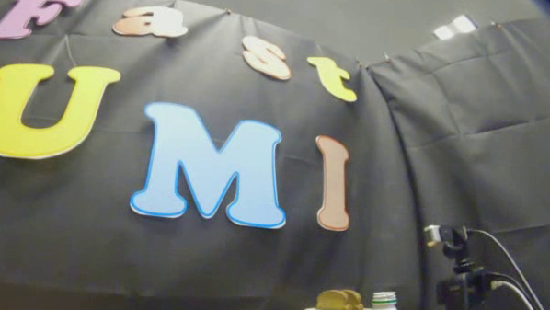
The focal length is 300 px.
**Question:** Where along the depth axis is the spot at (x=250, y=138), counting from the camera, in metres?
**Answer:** The spot at (x=250, y=138) sits about 0.78 m away.

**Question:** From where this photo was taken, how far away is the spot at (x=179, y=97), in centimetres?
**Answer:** Roughly 75 cm from the viewpoint.

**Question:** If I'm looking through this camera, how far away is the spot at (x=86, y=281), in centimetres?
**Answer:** 42 cm from the camera.

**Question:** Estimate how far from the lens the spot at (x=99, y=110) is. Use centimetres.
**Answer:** Looks like 62 cm.

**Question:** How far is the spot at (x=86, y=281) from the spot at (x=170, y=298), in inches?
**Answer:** It's about 7 in.

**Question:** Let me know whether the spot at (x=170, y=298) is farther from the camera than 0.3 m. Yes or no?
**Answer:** Yes

